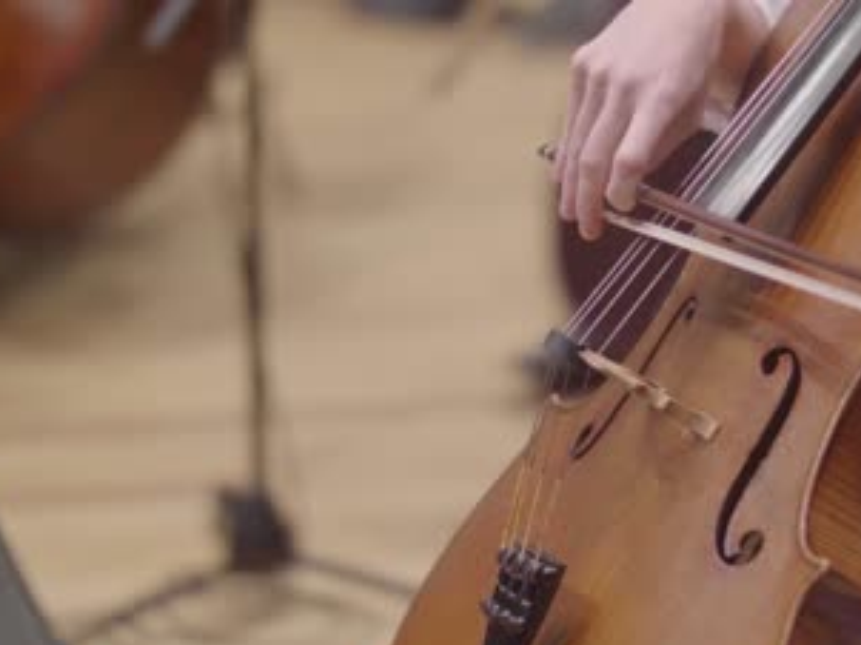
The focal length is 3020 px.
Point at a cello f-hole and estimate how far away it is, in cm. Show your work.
Pixel: (756, 463)
Edges: (728, 563), (788, 349)
Size in the image = sqrt((788 - 728)**2 + (563 - 349)**2) = 222 px
True size ~ 12.5 cm
Distance from the camera = focal length * true size / size in the image = 3020 * 12.5 / 222 = 170.0 cm
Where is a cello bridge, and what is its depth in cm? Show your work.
Pixel: (654, 398)
Edges: (583, 352), (717, 432)
Size in the image = sqrt((717 - 583)**2 + (432 - 352)**2) = 156 px
True size ~ 9.2 cm
Distance from the camera = focal length * true size / size in the image = 3020 * 9.2 / 156 = 178.1 cm
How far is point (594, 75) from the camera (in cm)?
184.2
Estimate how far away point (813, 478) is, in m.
1.706
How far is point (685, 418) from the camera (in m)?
1.770
